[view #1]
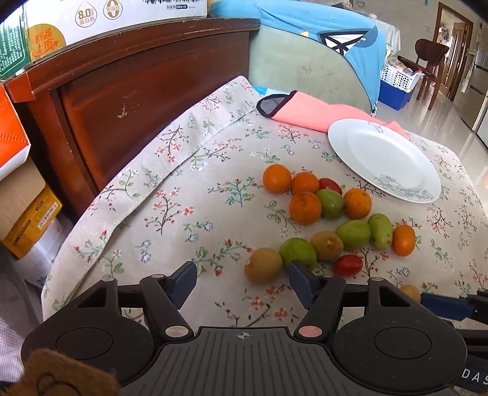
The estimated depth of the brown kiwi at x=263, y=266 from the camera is one hundred sixty-three millimetres.
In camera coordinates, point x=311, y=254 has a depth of one hundred seventy-two millimetres.
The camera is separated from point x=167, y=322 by sixty-five millimetres.
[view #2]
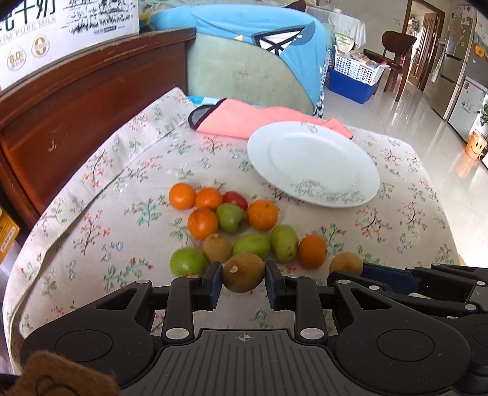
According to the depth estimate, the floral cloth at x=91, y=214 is two hundred forty-three millimetres from the camera.
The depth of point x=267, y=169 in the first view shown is two hundred thirty-nine millimetres.
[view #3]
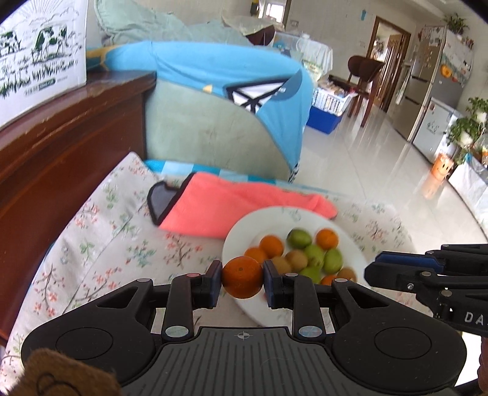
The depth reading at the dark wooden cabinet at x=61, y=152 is two hundred three millimetres.
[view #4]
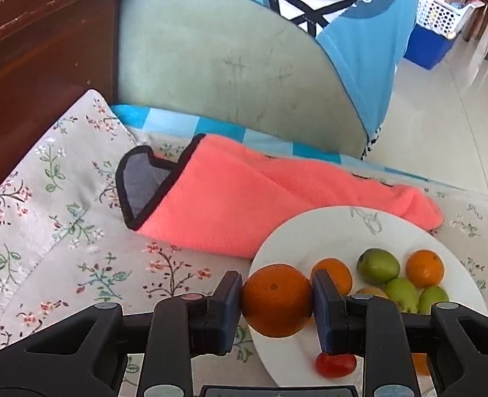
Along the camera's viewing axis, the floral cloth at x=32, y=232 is two hundred seventy-six millimetres out.
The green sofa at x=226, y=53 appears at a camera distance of four hundred five millimetres.
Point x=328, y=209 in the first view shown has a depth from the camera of two hundred ten millimetres.
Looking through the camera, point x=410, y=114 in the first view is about one thousand four hundred twenty-five millimetres away.
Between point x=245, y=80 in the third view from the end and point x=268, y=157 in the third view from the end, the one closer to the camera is point x=268, y=157 in the third view from the end.
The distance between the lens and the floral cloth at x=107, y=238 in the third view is two hundred seventy millimetres.
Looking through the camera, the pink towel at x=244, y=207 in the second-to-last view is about three hundred thirty-four millimetres away.
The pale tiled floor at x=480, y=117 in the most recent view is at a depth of one thousand three hundred seventy-five millimetres.
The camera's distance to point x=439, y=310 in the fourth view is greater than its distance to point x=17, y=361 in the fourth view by twenty-one millimetres.
